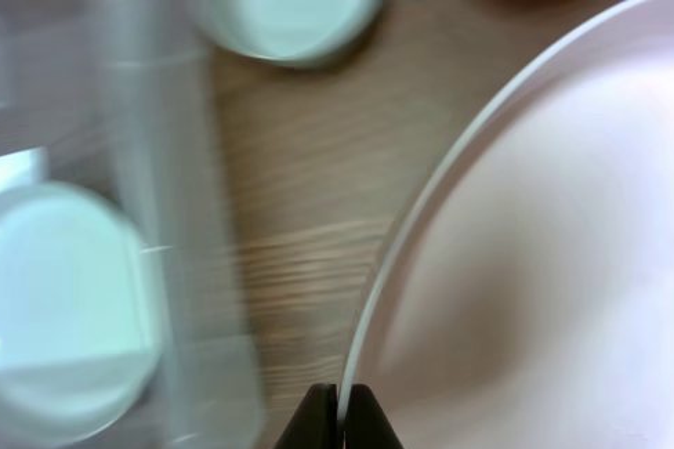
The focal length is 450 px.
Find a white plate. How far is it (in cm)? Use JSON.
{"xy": [44, 340], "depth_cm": 33.3}
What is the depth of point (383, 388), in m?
0.105
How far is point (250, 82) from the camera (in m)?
0.320
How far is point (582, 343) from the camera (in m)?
0.132
